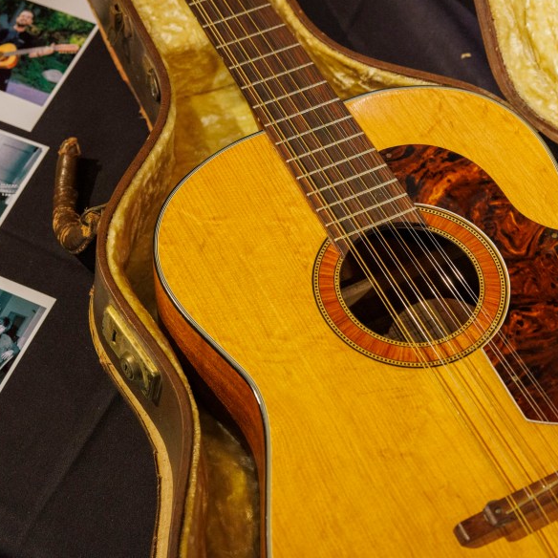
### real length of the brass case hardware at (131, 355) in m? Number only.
0.079

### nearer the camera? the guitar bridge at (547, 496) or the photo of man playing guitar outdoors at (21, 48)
guitar bridge

